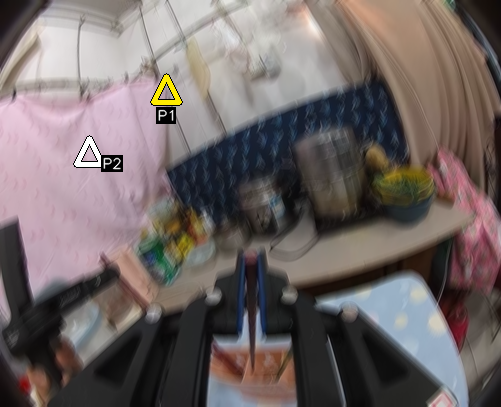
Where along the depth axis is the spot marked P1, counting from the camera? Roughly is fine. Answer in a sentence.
The estimated depth of the spot marked P1 from the camera is 106 cm.
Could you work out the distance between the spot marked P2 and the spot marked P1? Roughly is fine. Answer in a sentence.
The distance of the spot marked P2 from the spot marked P1 is about 71 cm.
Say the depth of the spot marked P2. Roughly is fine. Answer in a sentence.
The estimated depth of the spot marked P2 from the camera is 68 cm.
